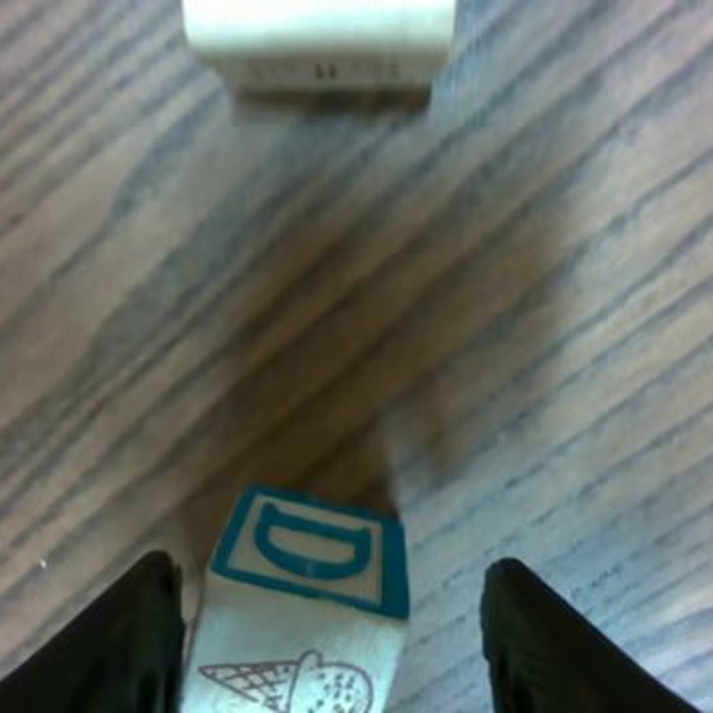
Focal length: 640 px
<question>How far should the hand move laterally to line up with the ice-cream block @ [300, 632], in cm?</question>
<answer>Left: 0.6 cm</answer>
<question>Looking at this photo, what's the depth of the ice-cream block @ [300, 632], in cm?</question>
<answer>About 8.7 cm</answer>
